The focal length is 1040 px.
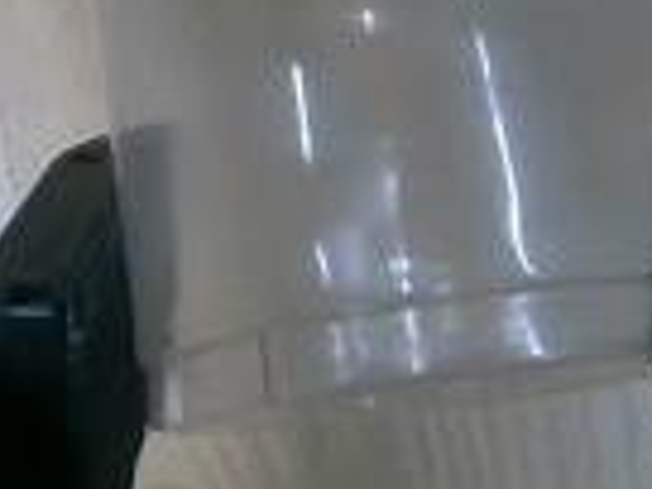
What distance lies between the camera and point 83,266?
3.05 inches

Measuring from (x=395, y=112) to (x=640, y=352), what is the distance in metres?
0.026

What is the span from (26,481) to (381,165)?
0.034m

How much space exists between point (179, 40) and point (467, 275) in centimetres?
2.9

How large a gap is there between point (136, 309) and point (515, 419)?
11.9cm

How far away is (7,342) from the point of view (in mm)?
71

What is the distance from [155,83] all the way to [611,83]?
0.116 feet

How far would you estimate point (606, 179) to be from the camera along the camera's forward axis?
77mm

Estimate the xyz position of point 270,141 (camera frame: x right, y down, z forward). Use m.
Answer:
(-0.004, -0.008, 0.077)

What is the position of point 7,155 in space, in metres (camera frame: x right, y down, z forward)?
(-0.053, -0.015, 0.171)

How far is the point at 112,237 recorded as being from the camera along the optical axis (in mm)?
84

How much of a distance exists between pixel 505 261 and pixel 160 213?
2.7 cm

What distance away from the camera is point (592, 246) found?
76 mm

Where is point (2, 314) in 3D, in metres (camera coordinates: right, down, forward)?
(-0.022, 0.005, 0.071)

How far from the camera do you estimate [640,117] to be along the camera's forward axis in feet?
0.261

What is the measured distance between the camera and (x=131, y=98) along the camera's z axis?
3.33 inches

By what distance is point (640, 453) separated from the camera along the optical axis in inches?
7.67

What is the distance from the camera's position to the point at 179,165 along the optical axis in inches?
3.18
